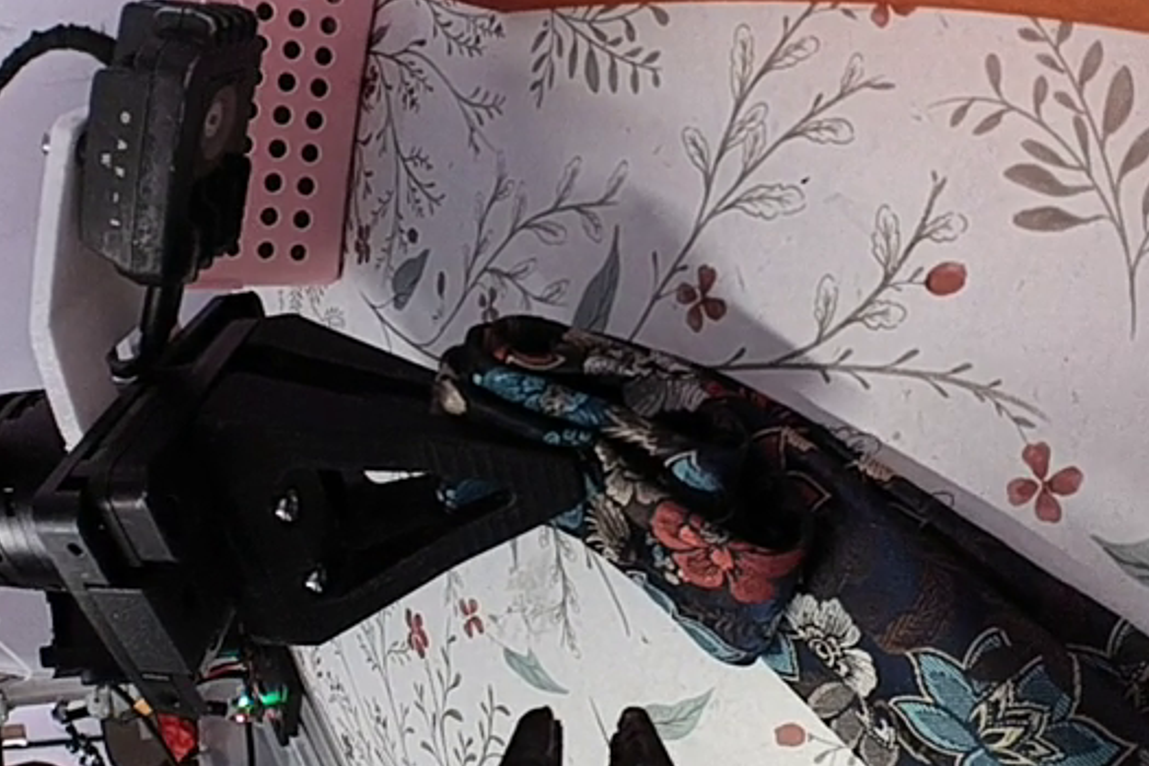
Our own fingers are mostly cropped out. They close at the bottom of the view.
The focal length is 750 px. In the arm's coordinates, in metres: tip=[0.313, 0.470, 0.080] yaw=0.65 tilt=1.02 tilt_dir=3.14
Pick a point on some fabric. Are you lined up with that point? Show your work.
Fabric: at (1014, 710)
Spot straight below the gripper: (807, 648)
Gap right in the image ≈ 0.042 m
Gap up in the image ≈ -0.004 m
Image right, in the arm's axes = (cos(yaw), sin(yaw)) = (cos(0.65), sin(0.65)) = (0.796, 0.605)
Image up, in the arm's axes = (-sin(yaw), cos(yaw)) = (-0.605, 0.796)
Move = gap right × image right + gap up × image up = 0.042 × (0.796, 0.605) + (-0.004) × (-0.605, 0.796) = (0.036, 0.022) m
New position = tip + move = (0.313, 0.470) + (0.036, 0.022) = (0.349, 0.492) m
Length of the move = √(0.036² + 0.022²) = 0.042 m
Lined up (within 0.02 m)? 0.042 ≥ 0.02, so no
